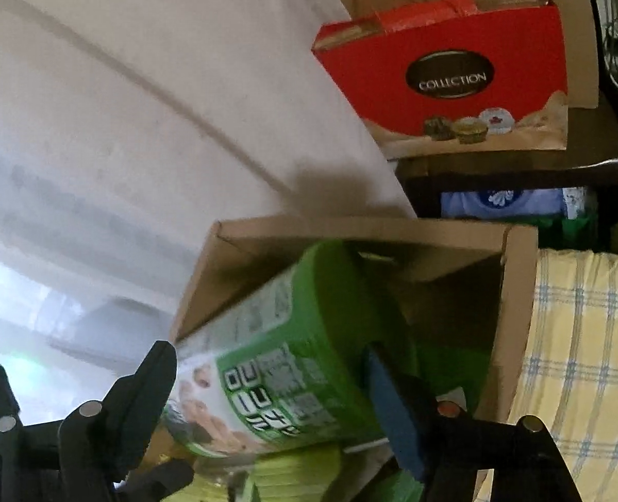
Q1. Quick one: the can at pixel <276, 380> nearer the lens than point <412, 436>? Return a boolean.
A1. false

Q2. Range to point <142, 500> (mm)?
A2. 102

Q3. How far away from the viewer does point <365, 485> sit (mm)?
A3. 146

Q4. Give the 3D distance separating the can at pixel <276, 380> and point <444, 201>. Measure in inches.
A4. 20.0

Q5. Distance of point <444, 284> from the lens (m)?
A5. 0.199

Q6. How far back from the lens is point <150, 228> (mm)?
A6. 230

